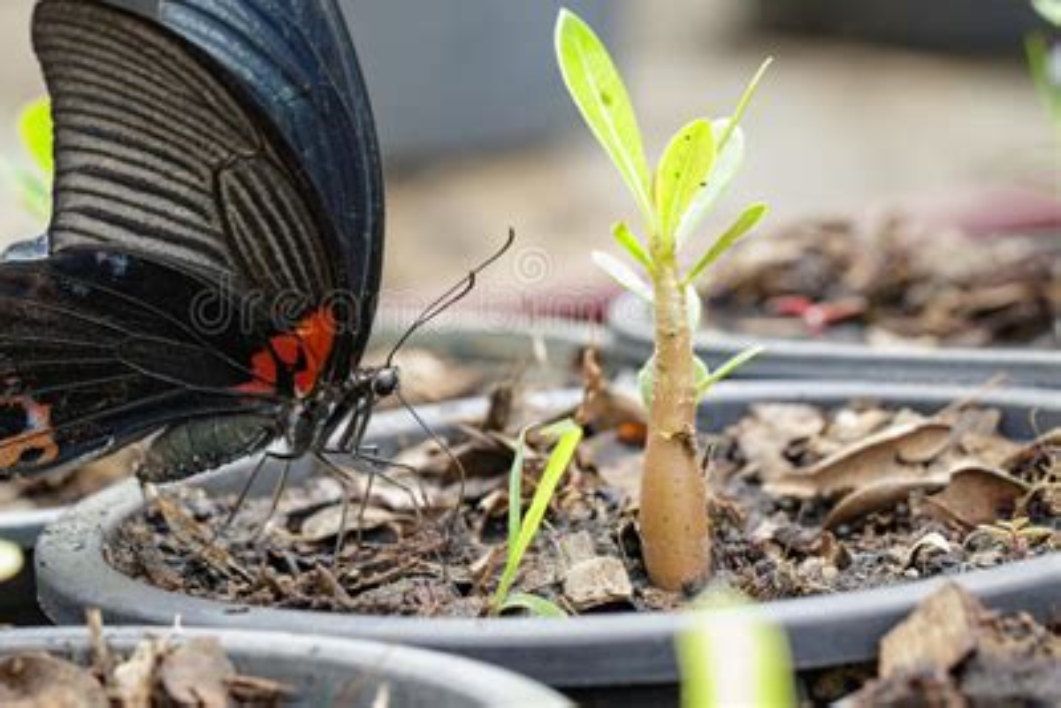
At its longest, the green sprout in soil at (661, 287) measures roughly 81mm.
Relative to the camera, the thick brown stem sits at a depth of 494mm.
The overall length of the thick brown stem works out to 47mm.
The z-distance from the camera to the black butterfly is 527mm.
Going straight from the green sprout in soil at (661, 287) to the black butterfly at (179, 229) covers 81mm.
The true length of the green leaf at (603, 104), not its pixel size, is 33mm.
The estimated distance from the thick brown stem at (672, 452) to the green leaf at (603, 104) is 50mm.
